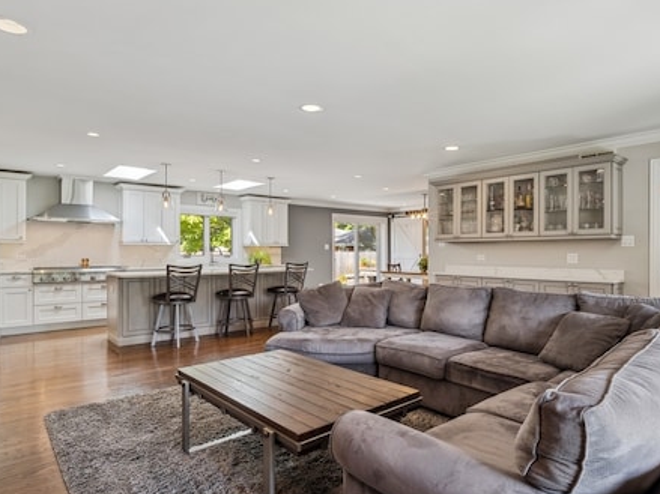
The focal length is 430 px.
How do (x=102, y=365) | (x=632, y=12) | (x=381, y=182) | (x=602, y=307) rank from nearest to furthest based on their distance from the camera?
(x=632, y=12), (x=602, y=307), (x=102, y=365), (x=381, y=182)

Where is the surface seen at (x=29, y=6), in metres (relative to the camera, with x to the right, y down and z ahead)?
(-1.46, -1.18, 2.32)

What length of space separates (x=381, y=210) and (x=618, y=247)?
24.6ft

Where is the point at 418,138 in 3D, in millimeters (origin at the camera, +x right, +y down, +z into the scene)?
(969, -1159, 4567)

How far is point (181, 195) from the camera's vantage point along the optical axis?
335 inches

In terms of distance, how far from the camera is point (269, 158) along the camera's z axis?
568 cm

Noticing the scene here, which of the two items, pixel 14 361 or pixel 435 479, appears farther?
pixel 14 361

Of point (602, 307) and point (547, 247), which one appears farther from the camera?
point (547, 247)

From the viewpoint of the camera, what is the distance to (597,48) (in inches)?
94.7

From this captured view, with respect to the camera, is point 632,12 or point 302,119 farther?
point 302,119

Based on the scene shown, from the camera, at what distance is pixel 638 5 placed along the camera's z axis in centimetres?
196

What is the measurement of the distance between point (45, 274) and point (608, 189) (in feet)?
24.5

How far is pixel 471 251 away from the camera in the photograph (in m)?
5.72

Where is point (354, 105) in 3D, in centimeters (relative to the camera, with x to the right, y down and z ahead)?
(22, -117, 360)

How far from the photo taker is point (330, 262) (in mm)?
10515

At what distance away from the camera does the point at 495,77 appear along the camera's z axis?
114 inches

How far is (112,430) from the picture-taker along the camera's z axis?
2923 mm

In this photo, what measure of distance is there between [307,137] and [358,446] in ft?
12.5

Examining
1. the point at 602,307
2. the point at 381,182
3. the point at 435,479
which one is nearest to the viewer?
the point at 435,479

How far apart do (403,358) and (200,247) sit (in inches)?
260

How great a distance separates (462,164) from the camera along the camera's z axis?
5764 mm

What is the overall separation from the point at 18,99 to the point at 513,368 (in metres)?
4.23

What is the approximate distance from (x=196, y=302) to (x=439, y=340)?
3.92 m
